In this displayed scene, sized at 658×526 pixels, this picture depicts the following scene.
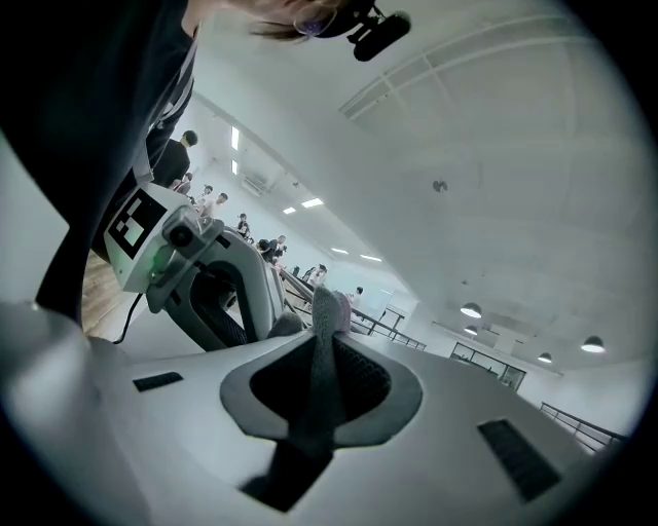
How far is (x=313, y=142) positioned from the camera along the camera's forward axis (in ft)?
5.899

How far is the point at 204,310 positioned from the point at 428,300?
5.288 meters

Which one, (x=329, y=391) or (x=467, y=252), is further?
(x=467, y=252)

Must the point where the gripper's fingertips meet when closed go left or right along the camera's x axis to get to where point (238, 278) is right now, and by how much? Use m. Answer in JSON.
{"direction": "left", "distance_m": 0.059}

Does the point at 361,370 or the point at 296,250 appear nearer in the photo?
the point at 361,370

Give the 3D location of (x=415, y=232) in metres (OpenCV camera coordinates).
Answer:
(1.927, -0.539, 3.034)

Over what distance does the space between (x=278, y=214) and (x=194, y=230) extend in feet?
21.146

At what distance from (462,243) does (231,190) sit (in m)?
7.441

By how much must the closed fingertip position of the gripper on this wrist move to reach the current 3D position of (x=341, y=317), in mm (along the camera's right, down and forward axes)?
(18, -11, -2)

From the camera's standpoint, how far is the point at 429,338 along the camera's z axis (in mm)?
5329

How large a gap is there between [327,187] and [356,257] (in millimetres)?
4004

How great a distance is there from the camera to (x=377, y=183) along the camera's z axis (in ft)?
7.760

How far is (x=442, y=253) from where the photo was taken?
3.451 metres

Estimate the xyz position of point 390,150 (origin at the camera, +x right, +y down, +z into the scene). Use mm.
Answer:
(1078, -1796, 2191)

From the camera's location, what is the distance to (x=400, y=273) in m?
3.202

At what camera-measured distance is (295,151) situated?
1737 millimetres

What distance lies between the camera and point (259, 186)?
5389 millimetres

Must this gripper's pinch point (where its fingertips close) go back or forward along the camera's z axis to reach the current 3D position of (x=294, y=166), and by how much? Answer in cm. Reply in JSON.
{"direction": "forward", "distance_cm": 168.5}

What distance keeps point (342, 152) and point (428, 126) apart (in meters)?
1.270

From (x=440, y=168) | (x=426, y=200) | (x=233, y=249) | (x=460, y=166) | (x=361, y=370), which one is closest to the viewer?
(x=361, y=370)

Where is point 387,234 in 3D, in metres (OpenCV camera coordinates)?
(1.133, -0.427, 2.744)

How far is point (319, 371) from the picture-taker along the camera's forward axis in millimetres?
91

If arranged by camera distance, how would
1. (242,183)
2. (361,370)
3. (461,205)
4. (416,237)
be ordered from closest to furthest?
(361,370) → (461,205) → (416,237) → (242,183)

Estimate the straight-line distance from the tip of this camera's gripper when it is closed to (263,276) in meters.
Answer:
0.055

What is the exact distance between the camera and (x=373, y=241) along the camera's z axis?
8.760 ft

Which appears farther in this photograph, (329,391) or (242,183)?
(242,183)

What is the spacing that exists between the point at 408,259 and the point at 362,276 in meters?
2.767
